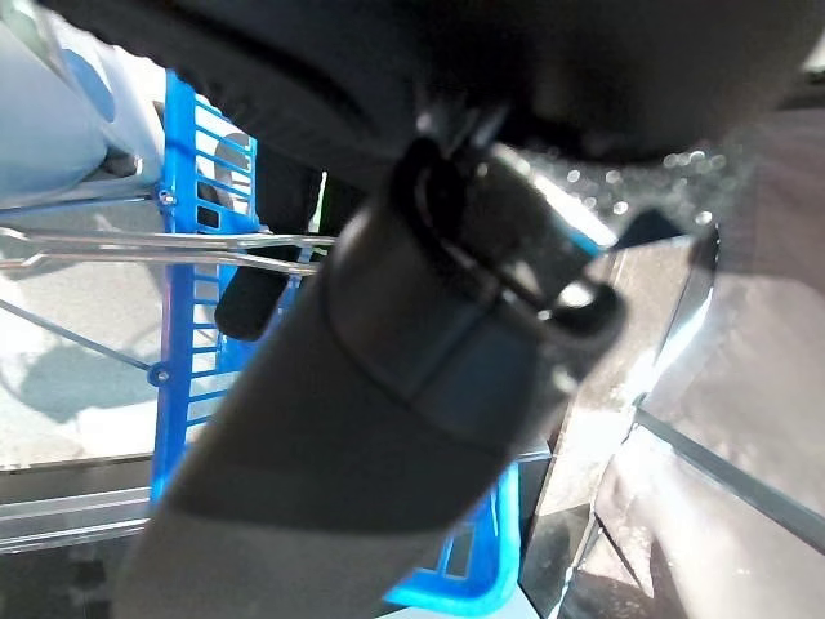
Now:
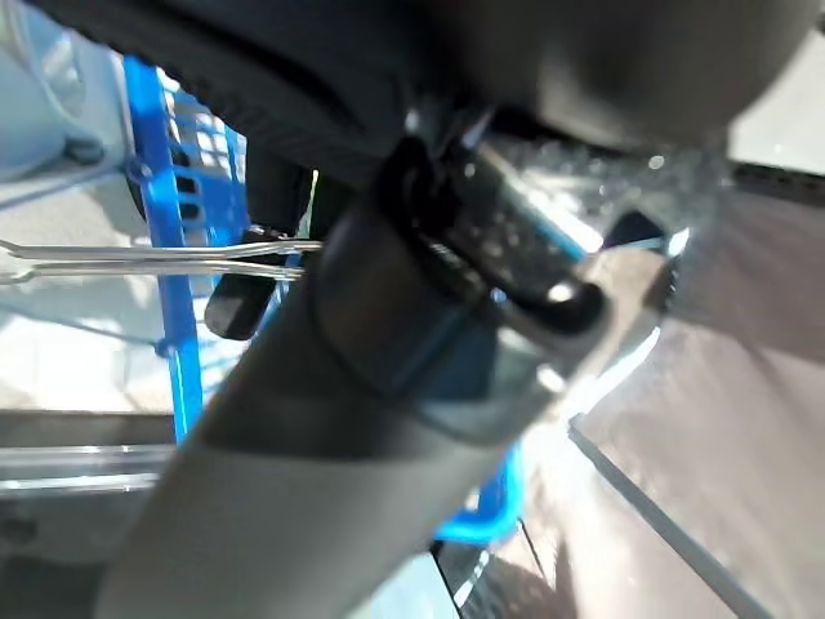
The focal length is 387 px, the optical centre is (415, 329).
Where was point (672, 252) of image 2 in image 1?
hidden
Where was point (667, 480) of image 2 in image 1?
[759, 447]
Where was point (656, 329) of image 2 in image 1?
[710, 288]
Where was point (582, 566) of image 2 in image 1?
[681, 564]
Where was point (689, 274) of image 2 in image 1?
[732, 222]
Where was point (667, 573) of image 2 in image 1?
[780, 554]
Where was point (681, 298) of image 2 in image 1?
[730, 250]
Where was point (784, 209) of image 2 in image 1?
[822, 127]
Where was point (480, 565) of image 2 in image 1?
[565, 583]
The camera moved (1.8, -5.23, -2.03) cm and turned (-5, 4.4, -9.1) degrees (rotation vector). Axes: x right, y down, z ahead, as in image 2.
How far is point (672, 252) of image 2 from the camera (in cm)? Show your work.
Match in image 1: hidden, so can't triangulate
Depth ≈ 65.8 cm
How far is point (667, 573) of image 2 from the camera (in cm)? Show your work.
Match in image 1: (780, 554)
Lens distortion: too large to triangulate
Depth ≈ 67.1 cm
